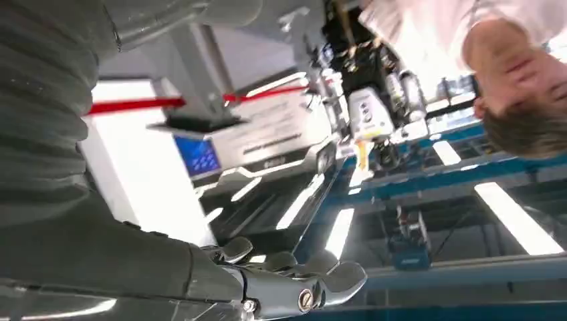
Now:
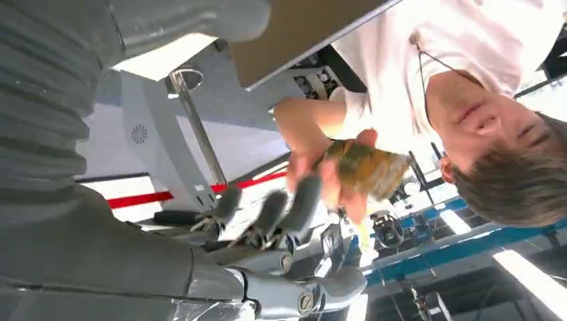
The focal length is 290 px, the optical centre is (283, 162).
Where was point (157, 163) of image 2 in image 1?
[169, 67]
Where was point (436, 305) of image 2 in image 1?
[416, 222]
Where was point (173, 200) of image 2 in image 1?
[186, 107]
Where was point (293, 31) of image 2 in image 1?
out of view
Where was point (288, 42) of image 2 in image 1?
out of view
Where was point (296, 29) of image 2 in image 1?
out of view
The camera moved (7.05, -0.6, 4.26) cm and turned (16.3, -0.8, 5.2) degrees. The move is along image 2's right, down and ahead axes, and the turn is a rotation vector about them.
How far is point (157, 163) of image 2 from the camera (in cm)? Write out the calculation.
In image 1: (169, 67)
Lens distortion: small
Corrected for the turn = (169, 67) rotated by (-16.3, 0.8, -5.2) degrees = (175, 163)
Shift in x = 175 − 157 = 18 px
Pixels from centre = 175 − 283 = -108 px
Depth = (focal length × move right − pixels from centre × move ahead) ÷ shift = (290 × 7.05 − (-108) × 4.26) ÷ 18 = (2044.5 − (-460.08)) ÷ 18 = 2504.58 ÷ 18 = 139.1 cm
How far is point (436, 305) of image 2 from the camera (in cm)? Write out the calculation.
In image 1: (416, 222)
Lens distortion: small
Corrected for the turn = (416, 222) rotated by (-16.3, 0.8, -5.2) degrees = (444, 302)
Shift in x = 444 − 436 = 8 px, too small to triangulate
Estimated depth ≈ 199.4 cm
